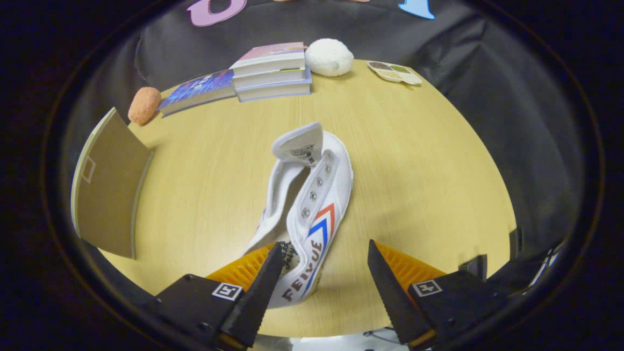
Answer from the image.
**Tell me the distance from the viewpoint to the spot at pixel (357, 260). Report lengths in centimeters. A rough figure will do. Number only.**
19

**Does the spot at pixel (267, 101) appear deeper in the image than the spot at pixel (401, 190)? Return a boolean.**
True

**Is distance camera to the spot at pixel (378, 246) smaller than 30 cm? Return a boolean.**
True

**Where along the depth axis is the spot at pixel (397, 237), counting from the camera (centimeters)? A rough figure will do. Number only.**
20

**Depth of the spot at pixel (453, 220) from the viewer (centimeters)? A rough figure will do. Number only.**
20

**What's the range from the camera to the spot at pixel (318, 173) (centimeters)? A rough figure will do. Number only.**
18

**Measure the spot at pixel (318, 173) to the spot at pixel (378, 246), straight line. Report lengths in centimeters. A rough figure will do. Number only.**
10

